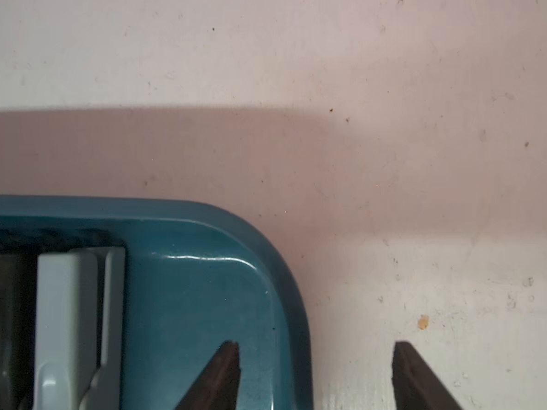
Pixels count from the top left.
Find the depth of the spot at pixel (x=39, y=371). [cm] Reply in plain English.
From where the picture was taken, the spot at pixel (x=39, y=371) is about 16.9 cm away.
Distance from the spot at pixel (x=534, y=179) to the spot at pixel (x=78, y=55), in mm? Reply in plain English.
The estimated distance from the spot at pixel (x=534, y=179) to the spot at pixel (x=78, y=55) is 297 mm.
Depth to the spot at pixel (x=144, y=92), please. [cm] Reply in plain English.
The distance between the lens and the spot at pixel (x=144, y=92) is 20.9 cm.
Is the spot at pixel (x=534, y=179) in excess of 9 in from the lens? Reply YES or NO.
NO.
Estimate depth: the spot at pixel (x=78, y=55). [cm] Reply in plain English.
Looking through the camera, the spot at pixel (x=78, y=55) is about 22.0 cm away.
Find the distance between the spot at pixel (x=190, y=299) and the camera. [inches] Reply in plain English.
Along the camera's viewing axis, the spot at pixel (x=190, y=299) is 7.6 in out.
